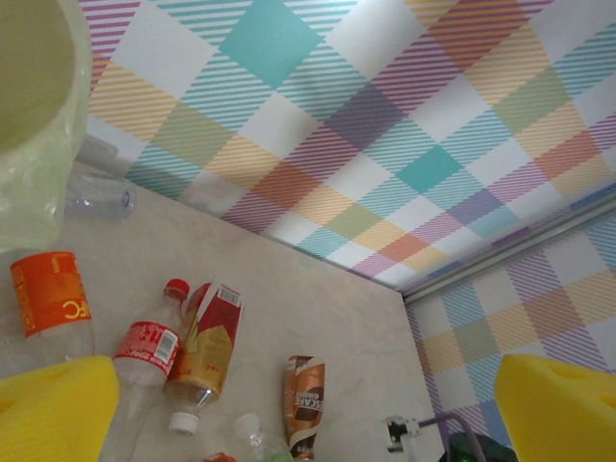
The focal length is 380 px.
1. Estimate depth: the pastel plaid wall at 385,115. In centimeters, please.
Approx. 54.1 centimeters.
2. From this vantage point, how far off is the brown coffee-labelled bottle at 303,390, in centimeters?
Approx. 54.0 centimeters.
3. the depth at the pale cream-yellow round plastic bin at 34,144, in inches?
Approx. 6.8 inches.
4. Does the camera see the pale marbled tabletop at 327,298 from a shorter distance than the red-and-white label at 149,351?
No.
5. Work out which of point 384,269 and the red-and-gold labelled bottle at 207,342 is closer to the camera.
The red-and-gold labelled bottle at 207,342.
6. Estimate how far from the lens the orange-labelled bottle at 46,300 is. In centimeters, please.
Approx. 36.3 centimeters.
